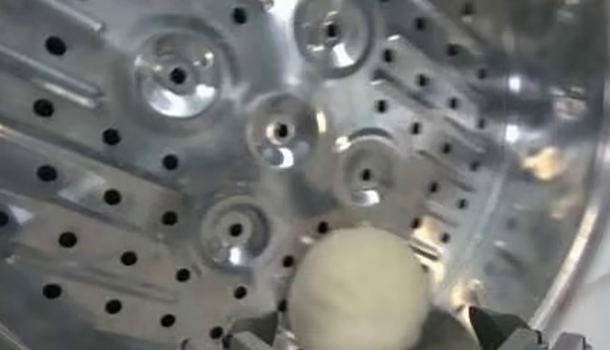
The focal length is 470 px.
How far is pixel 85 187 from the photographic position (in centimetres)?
20.1

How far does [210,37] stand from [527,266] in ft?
0.637

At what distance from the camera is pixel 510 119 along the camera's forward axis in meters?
0.264

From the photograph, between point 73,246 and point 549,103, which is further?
point 549,103

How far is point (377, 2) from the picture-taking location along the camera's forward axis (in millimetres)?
229

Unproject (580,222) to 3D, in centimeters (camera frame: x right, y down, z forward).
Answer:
(13.8, 2.3, 22.2)

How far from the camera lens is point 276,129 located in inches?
8.79

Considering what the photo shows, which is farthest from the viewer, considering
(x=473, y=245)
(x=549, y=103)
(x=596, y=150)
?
(x=473, y=245)

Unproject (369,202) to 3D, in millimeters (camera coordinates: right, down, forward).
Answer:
(34, 14, 247)

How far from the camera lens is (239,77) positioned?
21.3cm

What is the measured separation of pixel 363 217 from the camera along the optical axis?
247mm

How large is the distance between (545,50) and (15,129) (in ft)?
0.801

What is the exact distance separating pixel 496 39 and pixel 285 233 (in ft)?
0.516

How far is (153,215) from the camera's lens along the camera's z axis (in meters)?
0.212

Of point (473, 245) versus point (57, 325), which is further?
point (473, 245)

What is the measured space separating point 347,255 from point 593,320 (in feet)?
1.472

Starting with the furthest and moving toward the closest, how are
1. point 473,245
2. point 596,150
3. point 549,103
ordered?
point 473,245
point 549,103
point 596,150

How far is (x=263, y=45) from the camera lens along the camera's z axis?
214 millimetres

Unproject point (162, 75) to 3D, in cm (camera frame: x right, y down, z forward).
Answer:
(-5.7, -4.0, 20.2)

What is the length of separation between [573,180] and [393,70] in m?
0.108

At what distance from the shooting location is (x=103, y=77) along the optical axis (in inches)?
7.67

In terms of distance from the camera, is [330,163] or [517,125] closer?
[330,163]

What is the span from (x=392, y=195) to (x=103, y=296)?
0.481ft
